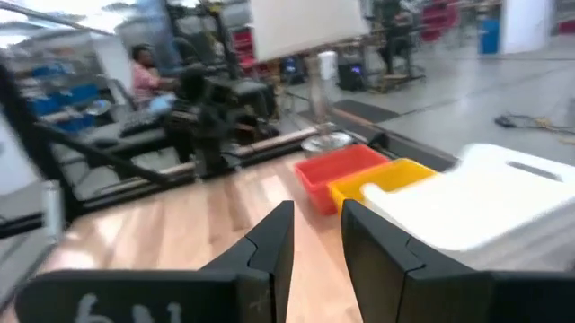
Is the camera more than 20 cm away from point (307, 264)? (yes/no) yes
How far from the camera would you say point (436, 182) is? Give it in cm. 38.8 cm
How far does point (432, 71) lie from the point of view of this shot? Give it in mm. 4914 mm
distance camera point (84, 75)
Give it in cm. 355.8 cm
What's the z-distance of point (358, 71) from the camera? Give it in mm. 4320 mm
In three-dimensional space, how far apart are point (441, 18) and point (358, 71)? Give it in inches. 64.6 in
